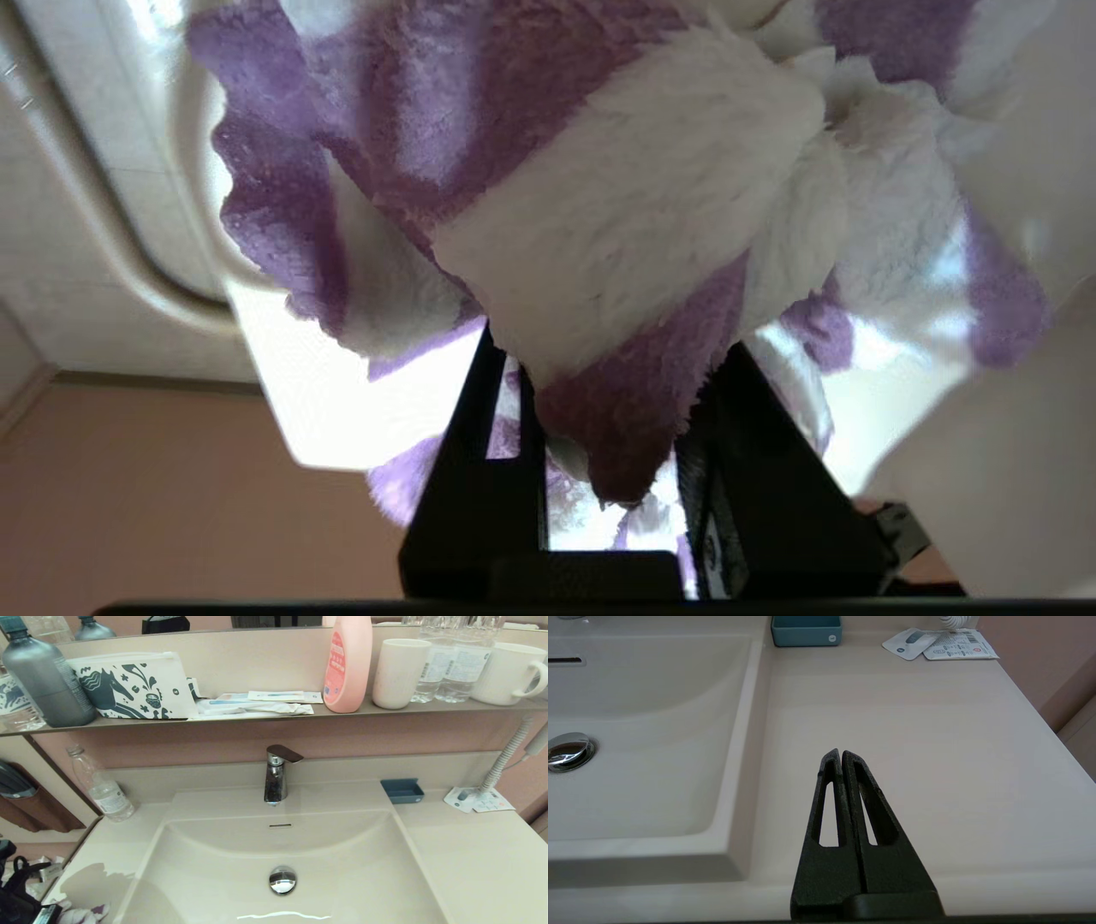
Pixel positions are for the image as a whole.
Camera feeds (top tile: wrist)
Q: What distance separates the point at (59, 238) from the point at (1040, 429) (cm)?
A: around 157.6cm
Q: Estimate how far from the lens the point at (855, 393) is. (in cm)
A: around 16.7cm
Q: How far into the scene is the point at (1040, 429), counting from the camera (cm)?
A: around 14.3cm
